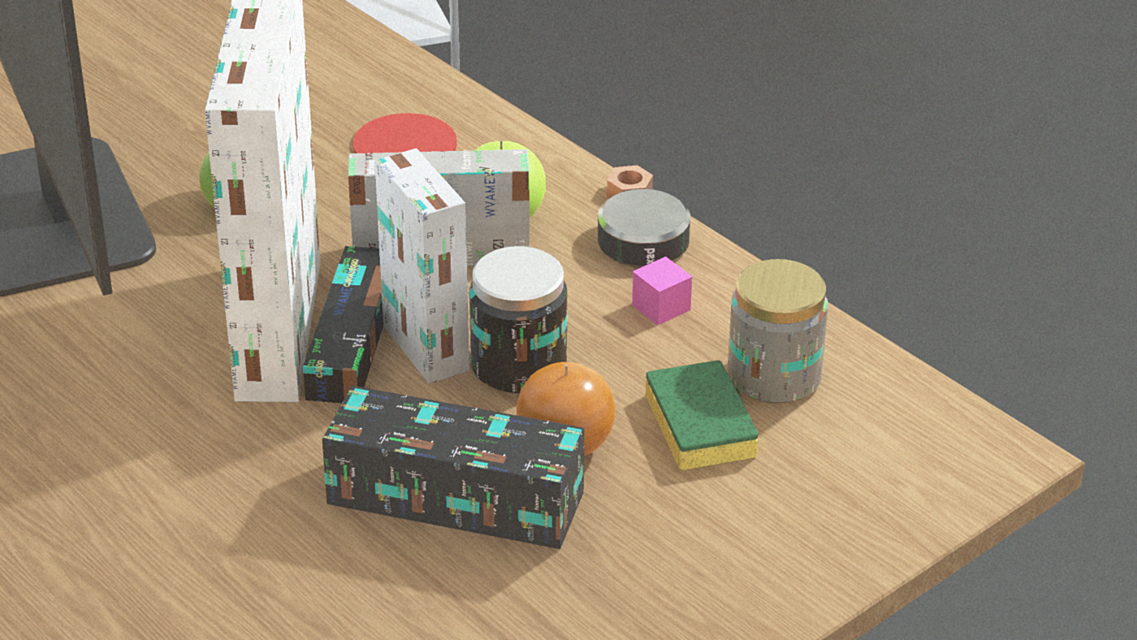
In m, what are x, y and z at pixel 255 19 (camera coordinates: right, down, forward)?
(-0.257, -0.247, 1.944)

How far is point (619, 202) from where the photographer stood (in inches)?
86.17

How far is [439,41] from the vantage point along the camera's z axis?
3.278 metres

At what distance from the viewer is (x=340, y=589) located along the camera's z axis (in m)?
1.829

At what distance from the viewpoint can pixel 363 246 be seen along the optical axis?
2.147m

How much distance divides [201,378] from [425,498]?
0.276 metres

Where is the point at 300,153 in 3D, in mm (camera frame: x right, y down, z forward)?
(-226, -141, 2001)

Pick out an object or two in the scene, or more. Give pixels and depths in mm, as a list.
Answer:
- jar (777, 330): 1960 mm
- sponge (701, 414): 1958 mm

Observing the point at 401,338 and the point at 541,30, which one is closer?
the point at 401,338

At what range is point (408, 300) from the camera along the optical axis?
2.013 metres

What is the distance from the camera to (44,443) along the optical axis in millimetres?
1965

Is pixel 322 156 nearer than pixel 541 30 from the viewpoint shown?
Yes

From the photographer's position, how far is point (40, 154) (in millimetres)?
2185

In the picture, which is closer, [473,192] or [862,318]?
[473,192]

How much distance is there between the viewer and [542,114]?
3586 mm

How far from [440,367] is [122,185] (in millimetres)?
422

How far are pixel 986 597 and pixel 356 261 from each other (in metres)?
1.009

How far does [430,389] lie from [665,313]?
0.741ft
